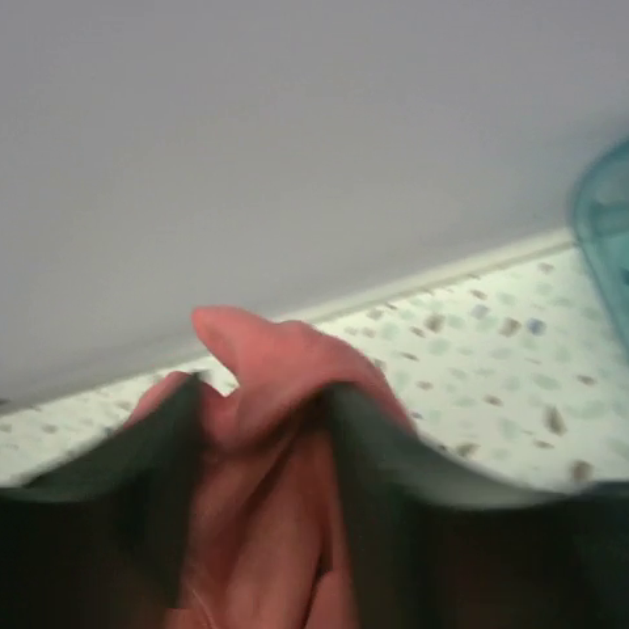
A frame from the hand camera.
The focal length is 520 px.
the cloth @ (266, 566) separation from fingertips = 1.9 inches
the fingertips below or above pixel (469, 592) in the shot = above
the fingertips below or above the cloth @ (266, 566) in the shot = above
